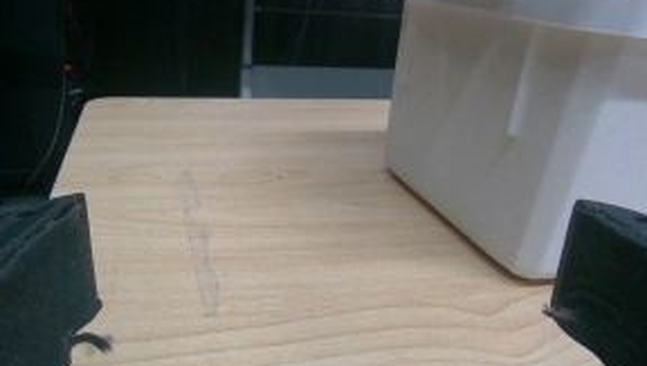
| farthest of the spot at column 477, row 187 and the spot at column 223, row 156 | The spot at column 223, row 156. |
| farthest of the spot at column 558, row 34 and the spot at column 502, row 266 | The spot at column 502, row 266. |
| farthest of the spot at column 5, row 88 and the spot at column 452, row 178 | The spot at column 5, row 88. |
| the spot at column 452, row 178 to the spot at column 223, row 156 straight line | 16.4 centimetres. |
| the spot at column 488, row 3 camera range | 25.0 centimetres. |
